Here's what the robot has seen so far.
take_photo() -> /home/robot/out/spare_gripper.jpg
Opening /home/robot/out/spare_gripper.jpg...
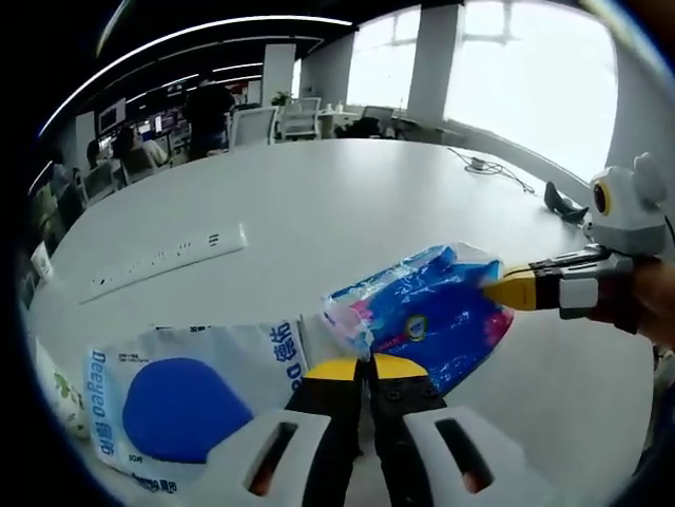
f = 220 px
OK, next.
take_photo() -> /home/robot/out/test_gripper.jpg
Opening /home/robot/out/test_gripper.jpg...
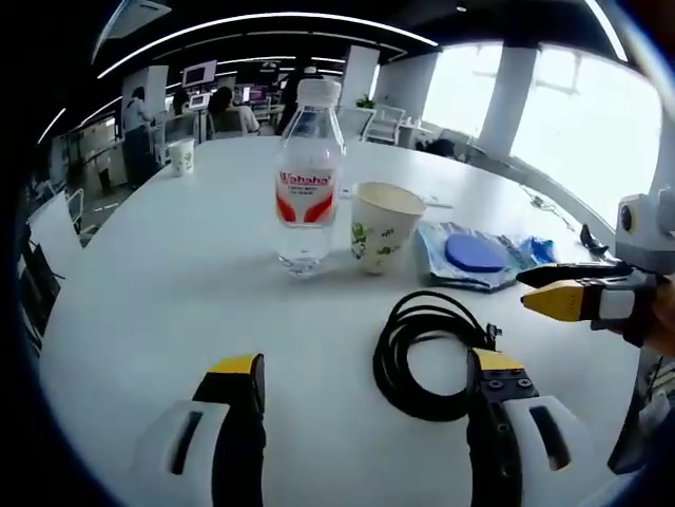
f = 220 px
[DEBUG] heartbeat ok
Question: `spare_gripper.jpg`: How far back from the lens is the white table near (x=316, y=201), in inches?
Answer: 12.9in

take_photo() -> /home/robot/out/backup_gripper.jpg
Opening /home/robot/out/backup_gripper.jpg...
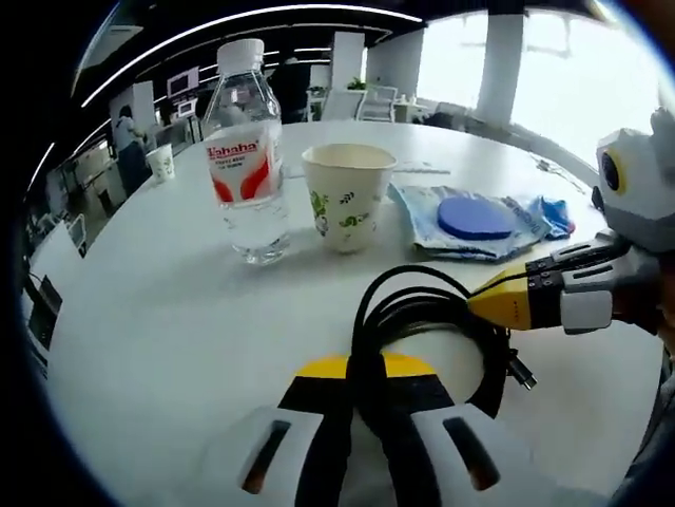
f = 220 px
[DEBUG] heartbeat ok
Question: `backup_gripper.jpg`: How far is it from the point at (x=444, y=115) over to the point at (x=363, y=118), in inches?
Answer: 45.7in

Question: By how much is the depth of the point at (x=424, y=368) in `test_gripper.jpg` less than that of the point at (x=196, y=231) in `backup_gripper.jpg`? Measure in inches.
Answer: 2.0in

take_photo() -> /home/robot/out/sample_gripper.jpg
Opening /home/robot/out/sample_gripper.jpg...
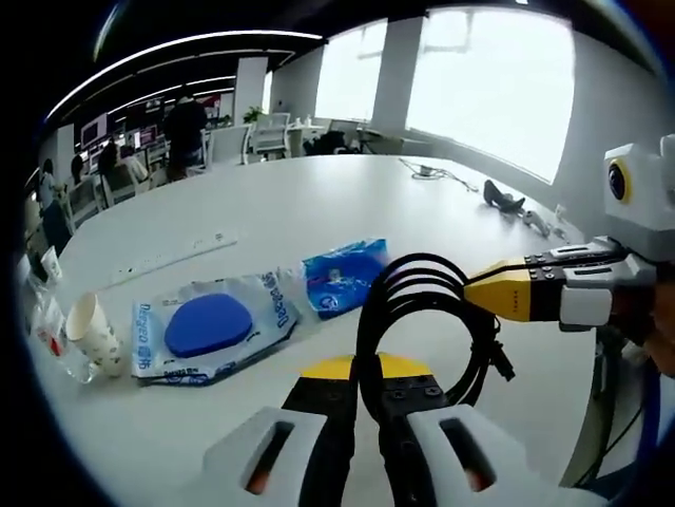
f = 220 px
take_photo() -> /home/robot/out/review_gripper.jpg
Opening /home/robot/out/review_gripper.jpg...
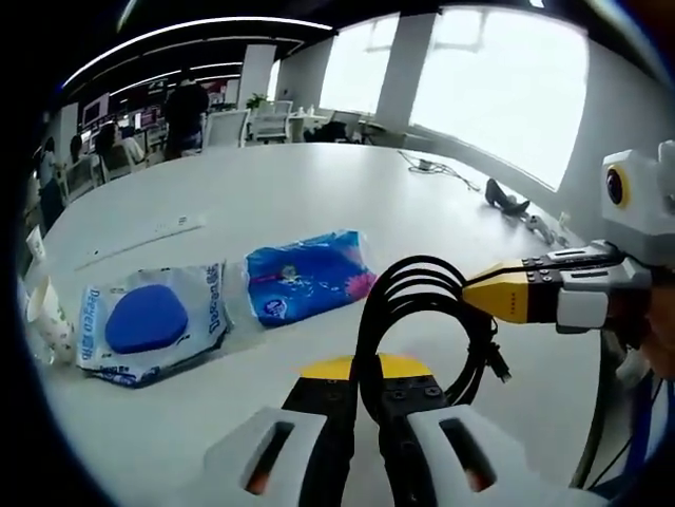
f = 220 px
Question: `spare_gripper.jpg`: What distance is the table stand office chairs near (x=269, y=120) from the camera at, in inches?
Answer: 58.9in

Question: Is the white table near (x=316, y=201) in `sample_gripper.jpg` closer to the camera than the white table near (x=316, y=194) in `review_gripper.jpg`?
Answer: no

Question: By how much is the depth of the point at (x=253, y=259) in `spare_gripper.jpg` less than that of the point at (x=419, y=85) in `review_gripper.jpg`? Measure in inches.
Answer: 66.9in

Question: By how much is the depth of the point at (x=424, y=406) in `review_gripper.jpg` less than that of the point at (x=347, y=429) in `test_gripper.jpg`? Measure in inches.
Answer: 2.2in

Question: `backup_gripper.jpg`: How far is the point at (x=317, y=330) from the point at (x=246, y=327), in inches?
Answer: 2.0in

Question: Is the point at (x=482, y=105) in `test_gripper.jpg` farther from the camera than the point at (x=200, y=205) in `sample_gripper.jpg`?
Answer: yes

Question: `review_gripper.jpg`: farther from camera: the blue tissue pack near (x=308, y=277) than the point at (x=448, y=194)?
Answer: no

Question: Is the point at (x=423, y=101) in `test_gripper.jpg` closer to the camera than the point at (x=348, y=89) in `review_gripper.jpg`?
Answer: no

